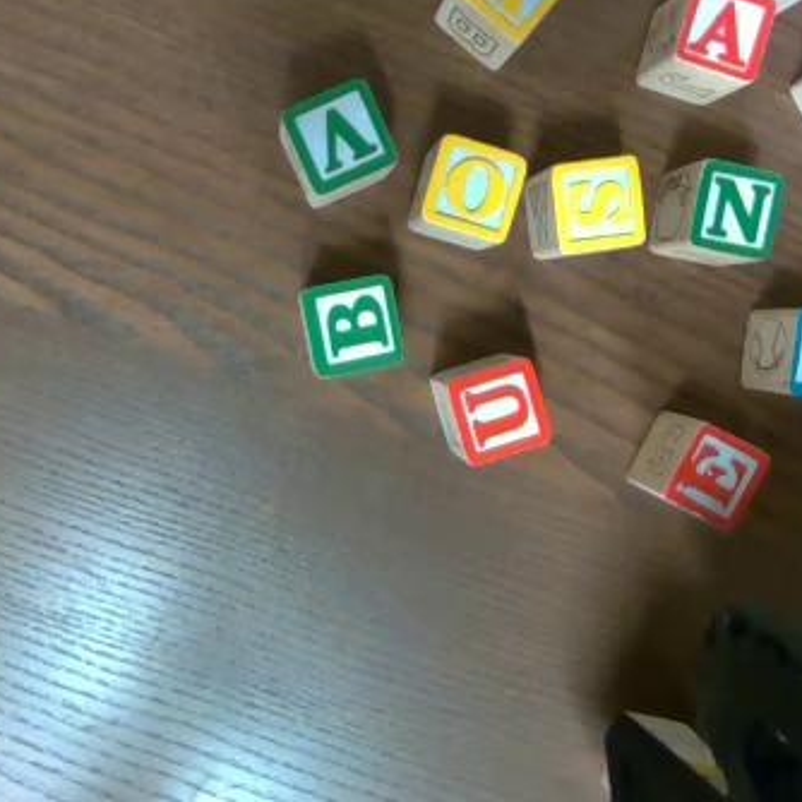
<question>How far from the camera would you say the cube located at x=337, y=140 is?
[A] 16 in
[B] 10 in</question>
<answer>B</answer>
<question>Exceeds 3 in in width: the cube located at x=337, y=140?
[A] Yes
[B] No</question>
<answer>B</answer>
